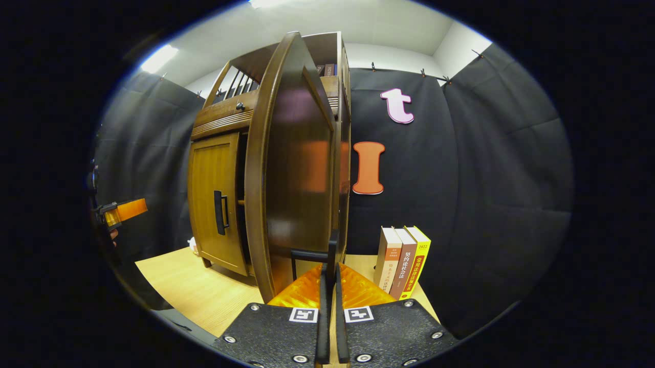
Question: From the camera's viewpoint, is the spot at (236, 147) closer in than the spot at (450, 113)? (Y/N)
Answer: Y

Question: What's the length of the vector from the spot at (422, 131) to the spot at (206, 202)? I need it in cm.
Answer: roughly 113.8 cm

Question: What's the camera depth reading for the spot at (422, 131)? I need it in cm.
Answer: That's 80.9 cm.

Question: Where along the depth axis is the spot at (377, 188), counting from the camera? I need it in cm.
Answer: It's roughly 88.4 cm from the lens.

